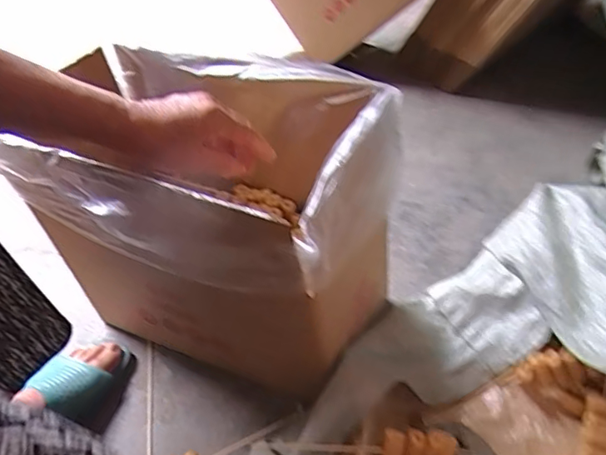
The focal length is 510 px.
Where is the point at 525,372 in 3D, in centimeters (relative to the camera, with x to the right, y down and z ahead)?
(26.0, 17.0, 57.7)

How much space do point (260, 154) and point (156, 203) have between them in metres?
0.112

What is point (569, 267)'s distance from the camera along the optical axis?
511mm

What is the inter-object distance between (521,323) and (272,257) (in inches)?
14.63

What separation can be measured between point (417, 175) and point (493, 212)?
0.166 metres

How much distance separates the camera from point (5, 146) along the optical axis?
0.498 m

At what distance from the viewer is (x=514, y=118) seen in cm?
103.5

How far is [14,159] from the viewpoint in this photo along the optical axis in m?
0.498

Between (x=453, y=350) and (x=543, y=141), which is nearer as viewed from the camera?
(x=453, y=350)

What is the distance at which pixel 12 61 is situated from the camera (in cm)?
39.6

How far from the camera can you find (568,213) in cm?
54.9

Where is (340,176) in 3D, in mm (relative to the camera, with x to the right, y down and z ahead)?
(30, -41, 403)

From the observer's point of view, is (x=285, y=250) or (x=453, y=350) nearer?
(x=285, y=250)

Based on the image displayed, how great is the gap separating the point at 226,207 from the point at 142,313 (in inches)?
12.48

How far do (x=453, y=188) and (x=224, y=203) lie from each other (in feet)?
1.999

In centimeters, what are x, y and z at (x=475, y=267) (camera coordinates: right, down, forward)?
(24.0, 5.6, 69.2)

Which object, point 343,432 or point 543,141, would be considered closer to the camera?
point 343,432

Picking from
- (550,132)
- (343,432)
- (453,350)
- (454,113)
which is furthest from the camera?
(454,113)

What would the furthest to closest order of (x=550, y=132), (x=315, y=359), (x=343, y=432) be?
(x=550, y=132) > (x=315, y=359) > (x=343, y=432)

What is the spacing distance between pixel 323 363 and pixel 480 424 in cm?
19.4

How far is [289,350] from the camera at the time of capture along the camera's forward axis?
558 mm

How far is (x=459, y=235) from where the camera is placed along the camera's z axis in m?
0.803

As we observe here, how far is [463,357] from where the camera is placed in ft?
2.059
